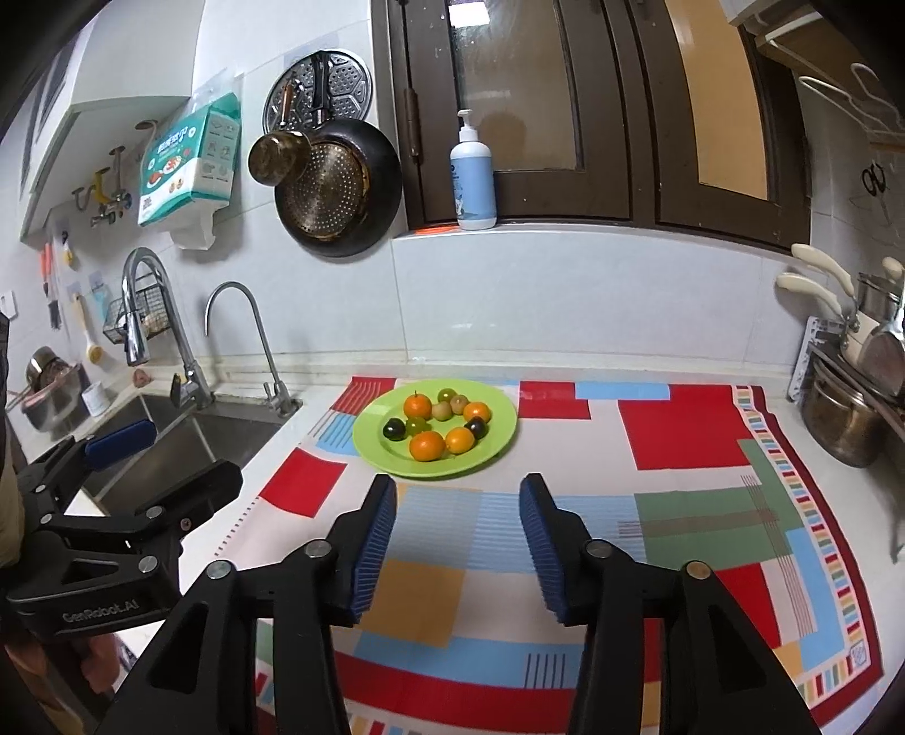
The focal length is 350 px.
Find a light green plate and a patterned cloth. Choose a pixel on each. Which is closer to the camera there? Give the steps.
Light green plate: pixel (388, 455), depth ≈ 42.4 cm
Patterned cloth: pixel (671, 473), depth ≈ 35.3 cm
Depths: 35.3 < 42.4
Answer: patterned cloth
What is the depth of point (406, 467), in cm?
39.5
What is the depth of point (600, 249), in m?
0.434
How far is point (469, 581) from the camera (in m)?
0.275
